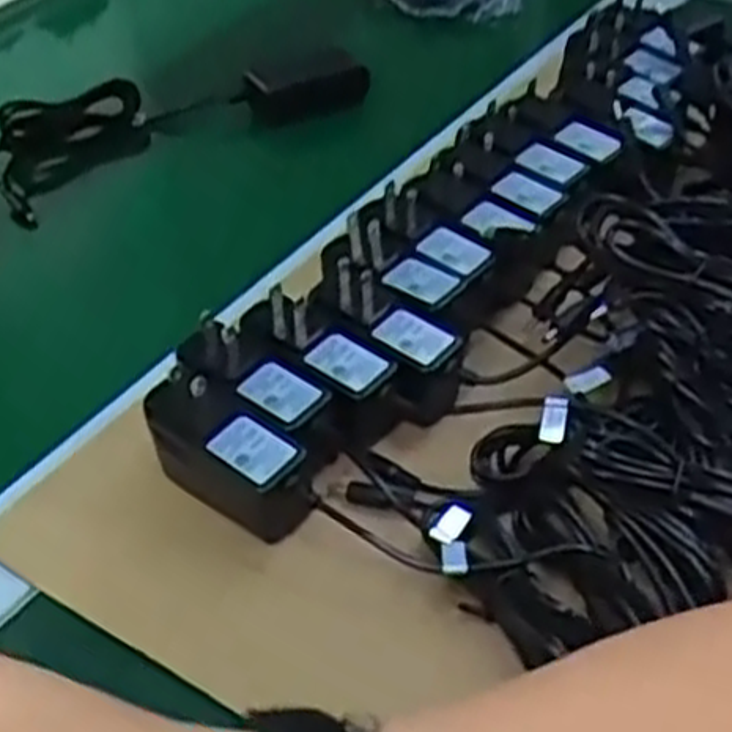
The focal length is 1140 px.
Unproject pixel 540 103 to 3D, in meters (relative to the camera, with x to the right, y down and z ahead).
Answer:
(0.093, -0.140, 0.610)

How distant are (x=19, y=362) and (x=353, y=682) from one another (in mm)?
749

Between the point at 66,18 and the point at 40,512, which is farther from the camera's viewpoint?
the point at 66,18

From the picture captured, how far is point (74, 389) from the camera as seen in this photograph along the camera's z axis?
104.5 centimetres

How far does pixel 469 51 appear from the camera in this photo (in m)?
0.88

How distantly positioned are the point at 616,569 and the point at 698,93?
1.097 ft

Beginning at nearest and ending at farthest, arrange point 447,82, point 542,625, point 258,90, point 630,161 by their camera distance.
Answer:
point 542,625 < point 630,161 < point 258,90 < point 447,82

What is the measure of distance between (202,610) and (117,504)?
5.6cm

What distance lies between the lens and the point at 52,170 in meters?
0.75

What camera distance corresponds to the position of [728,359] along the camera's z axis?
457 millimetres

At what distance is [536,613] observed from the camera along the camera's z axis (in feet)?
1.29

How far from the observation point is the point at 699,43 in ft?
2.21

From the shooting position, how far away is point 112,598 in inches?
17.13

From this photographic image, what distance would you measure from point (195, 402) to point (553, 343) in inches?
5.75

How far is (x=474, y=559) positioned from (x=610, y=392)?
0.363 feet

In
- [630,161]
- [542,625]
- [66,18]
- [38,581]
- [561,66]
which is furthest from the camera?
[66,18]

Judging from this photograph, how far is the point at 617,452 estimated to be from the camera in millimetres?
416

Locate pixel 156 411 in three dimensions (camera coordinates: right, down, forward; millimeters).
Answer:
(-82, 18, 449)

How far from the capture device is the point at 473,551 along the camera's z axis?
1.395 ft

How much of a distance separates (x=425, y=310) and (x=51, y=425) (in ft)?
2.28

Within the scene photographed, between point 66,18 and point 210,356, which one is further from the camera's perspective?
point 66,18

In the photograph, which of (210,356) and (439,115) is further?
(439,115)

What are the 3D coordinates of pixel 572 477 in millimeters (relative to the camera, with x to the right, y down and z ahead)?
(79, 43, 436)
